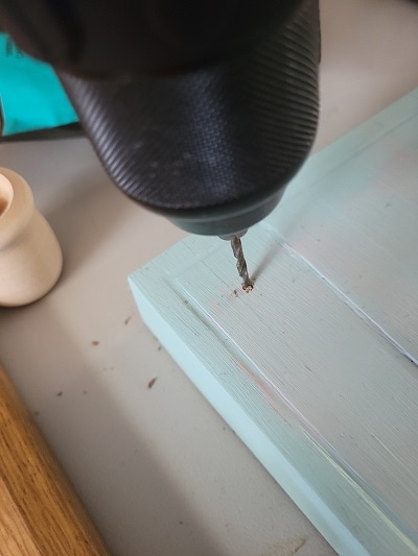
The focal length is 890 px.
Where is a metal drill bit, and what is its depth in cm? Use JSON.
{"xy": [240, 263], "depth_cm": 36.0}
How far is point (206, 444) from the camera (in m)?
0.382
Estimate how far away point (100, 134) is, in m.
0.242
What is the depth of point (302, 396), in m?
0.351
